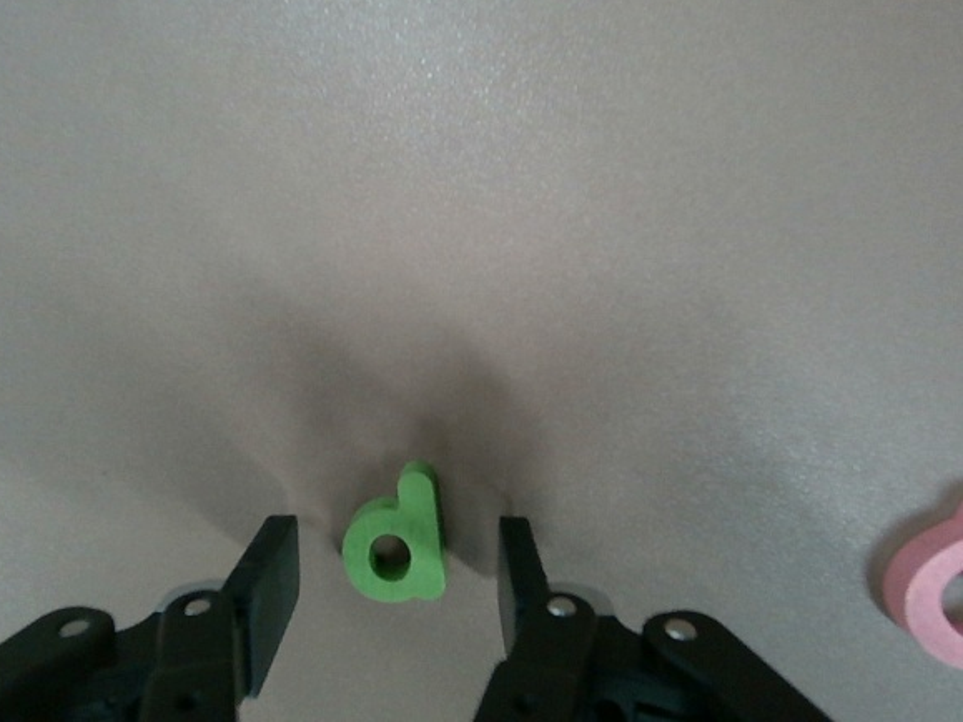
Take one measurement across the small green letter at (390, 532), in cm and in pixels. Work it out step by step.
True span ≈ 2.4 cm
Opposite edges: (344, 537), (440, 528)
Apparent span = √((440 - 344)² + (537 - 528)²) = 96 px
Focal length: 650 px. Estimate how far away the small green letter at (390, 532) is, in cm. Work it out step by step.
Depth = focal length × true span / apparent span = 650 × 2.4 / 96 = 16.2 cm
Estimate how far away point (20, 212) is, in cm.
15.8
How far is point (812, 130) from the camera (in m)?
0.139
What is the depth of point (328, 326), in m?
0.155
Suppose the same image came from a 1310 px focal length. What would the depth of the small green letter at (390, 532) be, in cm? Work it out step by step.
Depth = focal length × true span / apparent span = 1310 × 2.4 / 96 = 32.8 cm
